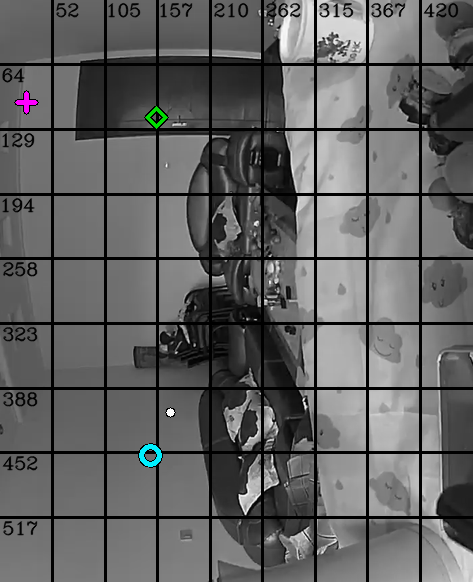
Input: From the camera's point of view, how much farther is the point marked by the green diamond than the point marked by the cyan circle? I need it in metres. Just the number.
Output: 0.68
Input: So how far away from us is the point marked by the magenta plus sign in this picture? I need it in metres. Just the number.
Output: 3.80
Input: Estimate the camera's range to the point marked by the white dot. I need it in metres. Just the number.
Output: 3.97
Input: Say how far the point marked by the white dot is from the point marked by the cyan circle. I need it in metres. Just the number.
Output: 0.63
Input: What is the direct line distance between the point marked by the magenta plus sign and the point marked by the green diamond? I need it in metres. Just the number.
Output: 1.54
